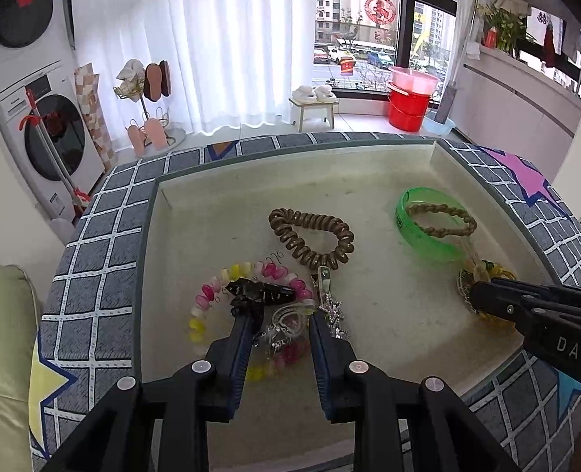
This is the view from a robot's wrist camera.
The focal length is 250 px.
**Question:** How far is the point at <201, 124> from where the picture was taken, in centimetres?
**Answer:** 152.9

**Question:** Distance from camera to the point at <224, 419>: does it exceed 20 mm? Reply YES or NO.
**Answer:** YES

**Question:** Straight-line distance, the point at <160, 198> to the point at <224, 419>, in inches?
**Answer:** 6.8

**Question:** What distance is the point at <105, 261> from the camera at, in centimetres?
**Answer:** 16.8

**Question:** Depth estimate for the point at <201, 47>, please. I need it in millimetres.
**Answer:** 1134

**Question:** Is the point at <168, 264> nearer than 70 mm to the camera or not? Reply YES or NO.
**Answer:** NO

